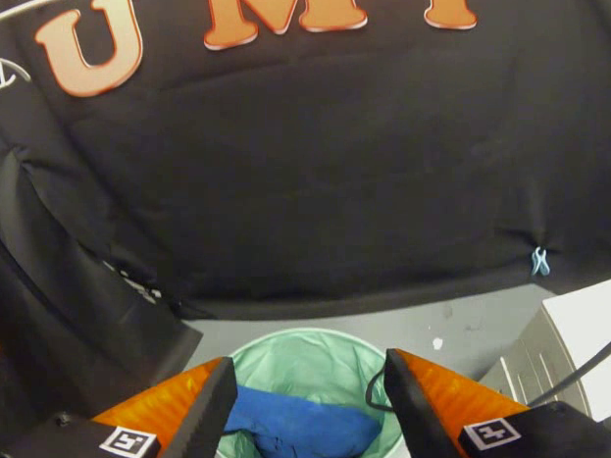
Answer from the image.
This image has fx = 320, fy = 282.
Okay, the round green laundry hamper at (308, 360) versus the blue garment at (298, 432): which one's closer to the camera?

The blue garment.

depth of pixel (463, 206) relative to pixel (258, 424), how much more
Give it in inches. Round it. Don't use digits.

Sixteen inches.

Report the depth value at pixel (455, 106). Give it in inches. Round it. Don't use digits.

Twenty-seven inches.

If you stretched a string from the blue garment at (298, 432) straight to the round green laundry hamper at (308, 360), how long would it be, in inches? Round it. Don't use digits.

Eight inches.

Am I right that pixel (202, 28) is closer to the camera than pixel (189, 87), or not? (Y/N)

Y.

What's the camera depth reading for pixel (100, 339), in inches? Round it. Don't use digits.

Thirty-three inches.

